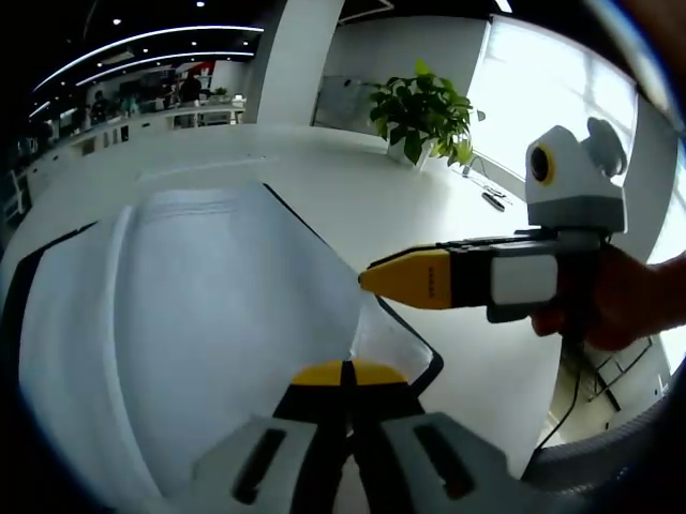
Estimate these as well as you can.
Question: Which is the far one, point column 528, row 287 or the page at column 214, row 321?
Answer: Of point column 528, row 287 and the page at column 214, row 321, the more distant from the viewpoint is the page at column 214, row 321.

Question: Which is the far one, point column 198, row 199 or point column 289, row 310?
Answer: Of point column 198, row 199 and point column 289, row 310, the more distant from the viewpoint is point column 198, row 199.

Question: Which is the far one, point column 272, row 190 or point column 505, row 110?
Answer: Of point column 272, row 190 and point column 505, row 110, the more distant from the viewpoint is point column 505, row 110.

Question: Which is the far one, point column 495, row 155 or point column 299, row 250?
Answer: Of point column 495, row 155 and point column 299, row 250, the more distant from the viewpoint is point column 495, row 155.

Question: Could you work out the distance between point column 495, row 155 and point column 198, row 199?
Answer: As the crow flies, point column 495, row 155 to point column 198, row 199 is 235.5 centimetres.

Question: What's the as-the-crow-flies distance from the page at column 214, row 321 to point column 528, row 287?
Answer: The vector from the page at column 214, row 321 to point column 528, row 287 has a length of 16.4 centimetres.

